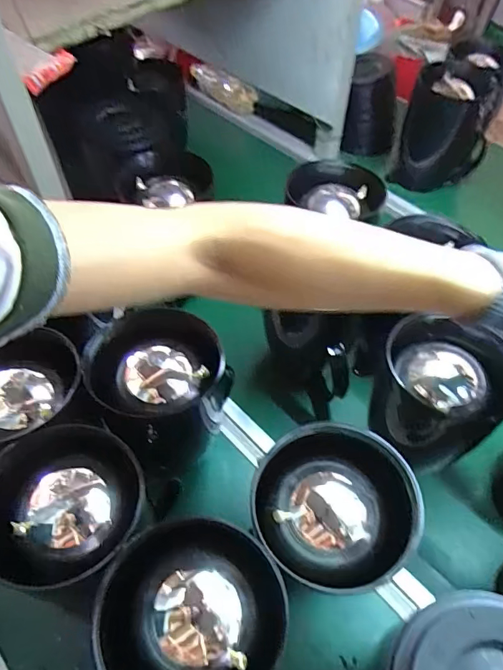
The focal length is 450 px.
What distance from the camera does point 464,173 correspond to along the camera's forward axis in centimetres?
96.5

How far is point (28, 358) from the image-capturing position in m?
0.428

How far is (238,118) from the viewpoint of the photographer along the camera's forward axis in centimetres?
105.4

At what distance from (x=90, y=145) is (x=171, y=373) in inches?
15.21

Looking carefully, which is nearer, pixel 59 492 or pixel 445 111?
pixel 59 492

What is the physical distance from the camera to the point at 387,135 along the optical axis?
0.948 m

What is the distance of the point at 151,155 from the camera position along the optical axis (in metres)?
0.630

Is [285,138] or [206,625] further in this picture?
[285,138]

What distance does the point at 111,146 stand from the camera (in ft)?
2.089

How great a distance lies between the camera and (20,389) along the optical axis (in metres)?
0.420

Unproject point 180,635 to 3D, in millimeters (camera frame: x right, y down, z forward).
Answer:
(-52, 217, 298)

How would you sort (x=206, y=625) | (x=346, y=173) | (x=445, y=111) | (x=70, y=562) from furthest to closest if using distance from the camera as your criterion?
(x=445, y=111) > (x=346, y=173) > (x=70, y=562) > (x=206, y=625)

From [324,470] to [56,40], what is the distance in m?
0.626

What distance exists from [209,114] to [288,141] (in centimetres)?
19.0

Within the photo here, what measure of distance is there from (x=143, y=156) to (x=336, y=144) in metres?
0.490

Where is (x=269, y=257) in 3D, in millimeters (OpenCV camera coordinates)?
(12, -49, 303)

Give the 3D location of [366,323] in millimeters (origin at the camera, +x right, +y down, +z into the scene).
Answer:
(147, -12, 579)

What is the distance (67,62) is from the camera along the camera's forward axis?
527mm

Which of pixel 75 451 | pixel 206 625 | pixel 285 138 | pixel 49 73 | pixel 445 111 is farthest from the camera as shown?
pixel 285 138

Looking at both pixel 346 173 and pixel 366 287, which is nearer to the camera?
pixel 366 287

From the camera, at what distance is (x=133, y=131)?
2.132 ft

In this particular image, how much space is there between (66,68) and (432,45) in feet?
3.738

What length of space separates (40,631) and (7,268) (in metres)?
0.408
